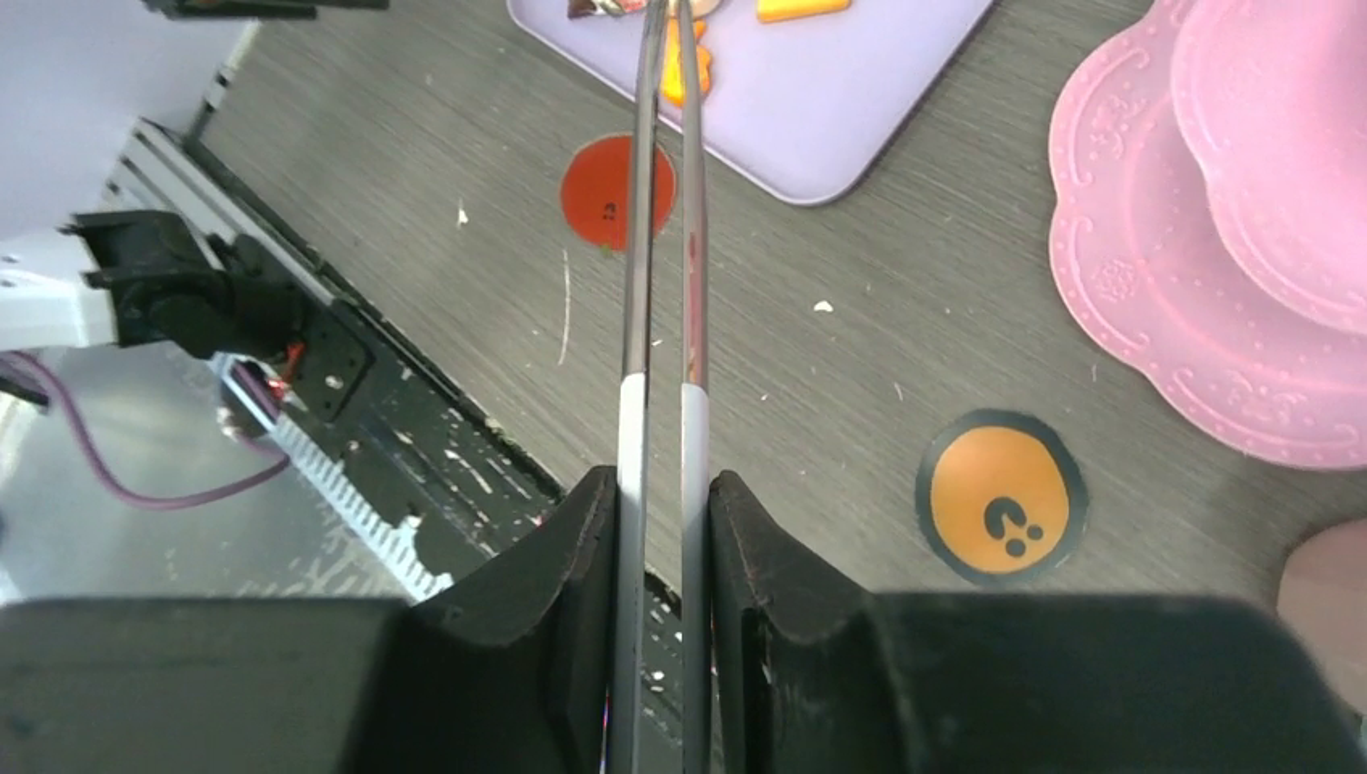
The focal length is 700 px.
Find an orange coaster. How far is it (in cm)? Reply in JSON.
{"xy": [998, 479], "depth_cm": 36.1}
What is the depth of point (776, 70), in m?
0.425
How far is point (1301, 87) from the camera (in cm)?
23.1
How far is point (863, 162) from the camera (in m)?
0.397
